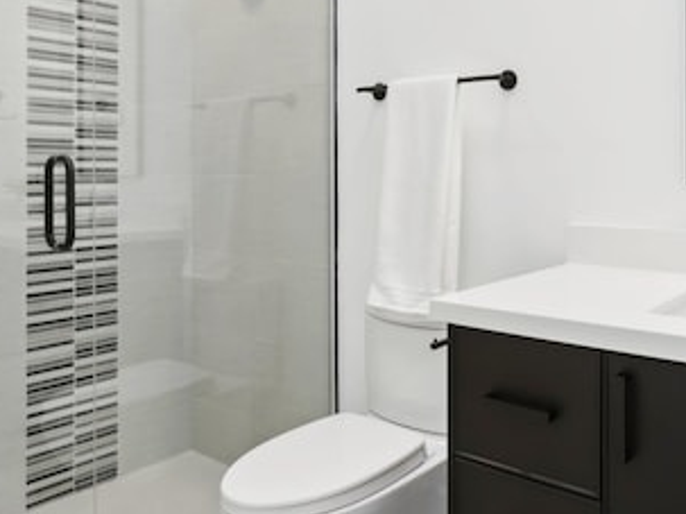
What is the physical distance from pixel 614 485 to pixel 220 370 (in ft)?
4.42

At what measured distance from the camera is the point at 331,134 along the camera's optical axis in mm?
2171

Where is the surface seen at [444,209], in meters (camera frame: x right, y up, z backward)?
(0.26, 0.12, -1.71)

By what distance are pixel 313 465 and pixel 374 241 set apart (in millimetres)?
750

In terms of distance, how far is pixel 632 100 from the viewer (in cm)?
143

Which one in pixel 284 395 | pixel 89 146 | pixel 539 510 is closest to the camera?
pixel 539 510

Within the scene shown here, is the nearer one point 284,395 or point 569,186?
point 569,186

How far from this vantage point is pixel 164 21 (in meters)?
1.89

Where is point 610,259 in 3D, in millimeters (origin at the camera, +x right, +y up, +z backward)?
(610, -10, -1474)

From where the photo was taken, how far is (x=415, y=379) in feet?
5.80

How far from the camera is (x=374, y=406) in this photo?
1.88 meters

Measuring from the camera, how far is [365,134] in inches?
81.5

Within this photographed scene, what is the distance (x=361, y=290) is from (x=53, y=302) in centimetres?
80

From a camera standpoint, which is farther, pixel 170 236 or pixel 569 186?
pixel 170 236

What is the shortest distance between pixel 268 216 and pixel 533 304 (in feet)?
3.73

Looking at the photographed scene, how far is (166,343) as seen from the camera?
80.2 inches

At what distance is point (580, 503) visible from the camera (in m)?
1.04

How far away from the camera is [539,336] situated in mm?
1061

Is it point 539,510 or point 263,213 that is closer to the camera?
point 539,510

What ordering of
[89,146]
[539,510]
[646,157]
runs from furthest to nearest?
[89,146] > [646,157] > [539,510]

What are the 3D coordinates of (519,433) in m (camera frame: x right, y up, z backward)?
(0.29, -0.29, -1.11)

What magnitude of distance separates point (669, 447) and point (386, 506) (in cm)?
72

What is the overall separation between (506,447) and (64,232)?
3.87 ft
